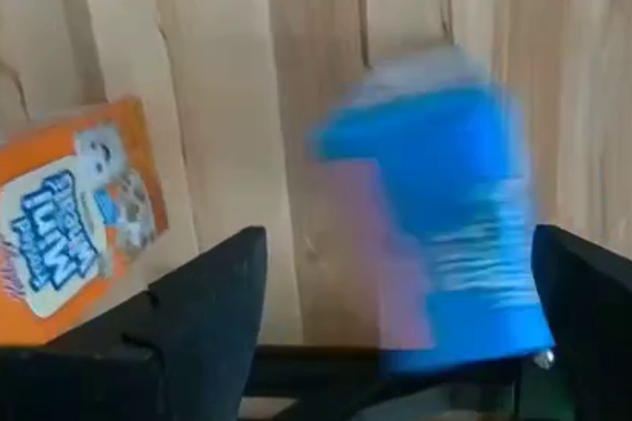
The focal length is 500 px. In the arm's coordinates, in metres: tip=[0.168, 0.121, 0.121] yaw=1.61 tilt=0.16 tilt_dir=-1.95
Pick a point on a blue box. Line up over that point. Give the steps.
Blue box: pixel (437, 217)
Where the gripper would land: (413, 214)
Gap right in the picture ≈ 0.006 m
Gap up in the picture ≈ -0.001 m
Picture right, in the arm's axes = (cos(yaw), sin(yaw)) = (cos(1.61), sin(1.61)) = (-0.039, 0.999)
Picture up, in the arm's axes = (-sin(yaw), cos(yaw)) = (-0.999, -0.039)
Move = gap right × picture right + gap up × picture up = 0.006 × (-0.039, 0.999) + (-0.001) × (-0.999, -0.039) = (0.001, 0.006) m
Goal = tip + move = (0.168, 0.121) + (0.001, 0.006) = (0.169, 0.127) m
Distance to move = √(0.001² + 0.006²) = 0.006 m
Already lined up (within 0.02 m)? 0.006 < 0.02, so yes
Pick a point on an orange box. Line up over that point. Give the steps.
Orange box: pixel (14, 246)
Where the gripper would land: (413, 214)
Gap right in the picture ≈ -0.135 m
Gap up in the picture ≈ -0.028 m
Picture right, in the arm's axes = (cos(yaw), sin(yaw)) = (cos(1.61), sin(1.61)) = (-0.039, 0.999)
Picture up, in the arm's axes = (-sin(yaw), cos(yaw)) = (-0.999, -0.039)
Move = gap right × picture right + gap up × picture up = -0.135 × (-0.039, 0.999) + (-0.028) × (-0.999, -0.039) = (0.033, -0.134) m
Goal = tip + move = (0.168, 0.121) + (0.033, -0.134) = (0.201, -0.013) m
Distance to move = √(0.033² + (-0.134)²) = 0.138 m
Already lined up (within 0.02 m)? 0.138 ≥ 0.02, so no
